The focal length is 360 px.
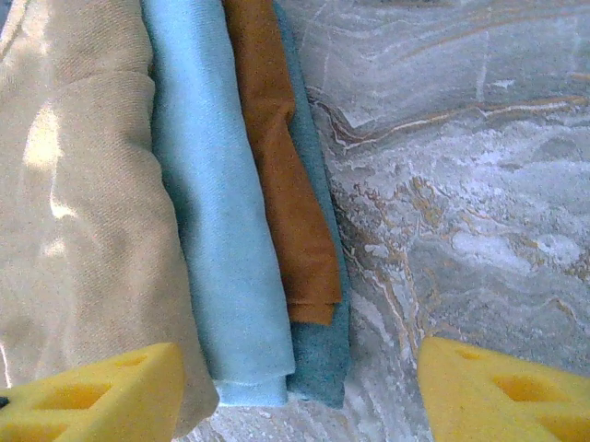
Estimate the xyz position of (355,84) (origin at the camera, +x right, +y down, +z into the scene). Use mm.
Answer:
(40, -93, 242)

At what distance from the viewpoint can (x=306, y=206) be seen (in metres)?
0.213

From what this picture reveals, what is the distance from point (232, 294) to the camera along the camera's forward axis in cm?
18.2

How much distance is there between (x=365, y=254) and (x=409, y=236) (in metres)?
0.031

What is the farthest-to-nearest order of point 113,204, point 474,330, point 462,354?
point 474,330 → point 113,204 → point 462,354

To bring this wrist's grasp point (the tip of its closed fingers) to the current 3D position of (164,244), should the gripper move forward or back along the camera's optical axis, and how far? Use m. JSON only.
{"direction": "forward", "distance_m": 0.072}

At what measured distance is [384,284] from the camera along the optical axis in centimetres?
22.1

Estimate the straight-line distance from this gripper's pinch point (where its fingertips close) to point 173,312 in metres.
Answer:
0.092

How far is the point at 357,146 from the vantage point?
0.238 meters

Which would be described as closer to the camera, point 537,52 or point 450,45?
point 537,52

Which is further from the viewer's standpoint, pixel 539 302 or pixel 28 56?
pixel 28 56

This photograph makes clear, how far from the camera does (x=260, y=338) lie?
188 mm

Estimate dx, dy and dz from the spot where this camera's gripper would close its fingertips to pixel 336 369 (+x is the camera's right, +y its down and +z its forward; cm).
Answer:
(2.2, 5.0, 11.2)

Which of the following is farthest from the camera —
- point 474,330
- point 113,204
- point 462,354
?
point 474,330

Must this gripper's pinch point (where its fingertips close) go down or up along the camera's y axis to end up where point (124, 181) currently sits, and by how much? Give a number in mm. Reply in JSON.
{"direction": "up", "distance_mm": 53}

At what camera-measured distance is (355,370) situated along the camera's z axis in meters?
0.230

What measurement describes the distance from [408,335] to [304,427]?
0.107m

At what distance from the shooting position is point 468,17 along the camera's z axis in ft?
0.653

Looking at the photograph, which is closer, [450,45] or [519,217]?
[519,217]

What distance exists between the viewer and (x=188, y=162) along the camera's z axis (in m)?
0.180

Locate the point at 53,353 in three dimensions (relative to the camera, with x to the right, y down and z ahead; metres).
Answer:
(-0.124, 0.067, 0.181)

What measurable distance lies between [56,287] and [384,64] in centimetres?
23.0

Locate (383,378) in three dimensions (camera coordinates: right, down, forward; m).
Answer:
(0.053, 0.096, 0.218)

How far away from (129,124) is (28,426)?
5.43 inches

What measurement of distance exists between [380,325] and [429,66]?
0.159 m

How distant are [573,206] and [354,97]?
0.462 ft

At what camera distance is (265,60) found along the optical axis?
0.217 meters
